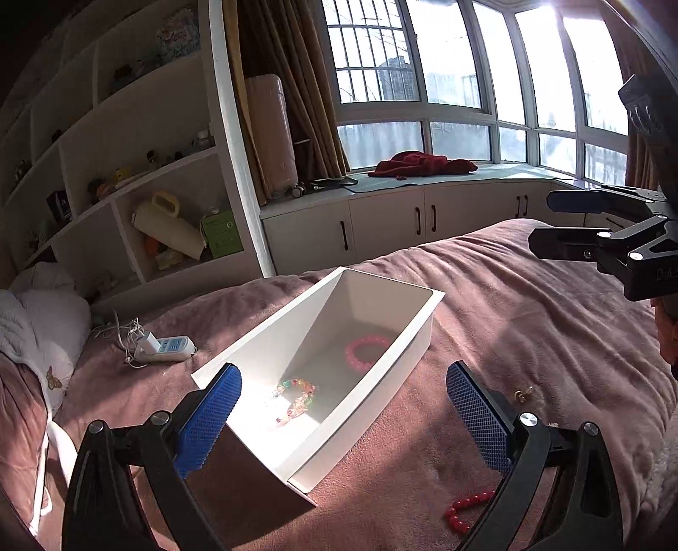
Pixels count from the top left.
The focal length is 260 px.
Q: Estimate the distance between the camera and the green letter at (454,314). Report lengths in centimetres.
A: not visible
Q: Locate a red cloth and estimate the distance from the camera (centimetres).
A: (420,163), 125.7 centimetres
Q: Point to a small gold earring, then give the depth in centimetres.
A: (522,394), 26.1 centimetres
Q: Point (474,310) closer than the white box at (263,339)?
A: no
